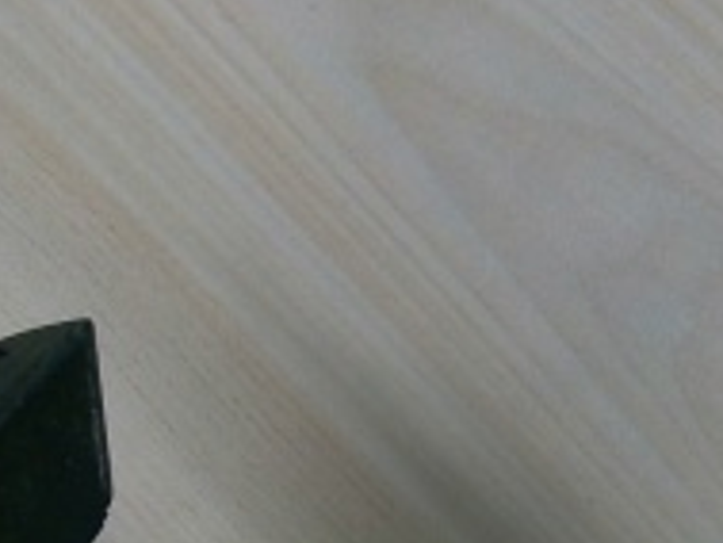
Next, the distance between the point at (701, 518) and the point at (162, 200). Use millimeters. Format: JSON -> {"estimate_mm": 114}
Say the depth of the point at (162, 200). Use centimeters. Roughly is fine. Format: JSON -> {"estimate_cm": 16}
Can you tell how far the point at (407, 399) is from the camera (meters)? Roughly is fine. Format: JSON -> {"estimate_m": 0.15}
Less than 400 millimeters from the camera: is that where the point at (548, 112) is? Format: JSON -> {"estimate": true}
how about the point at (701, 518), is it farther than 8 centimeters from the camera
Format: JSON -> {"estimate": true}
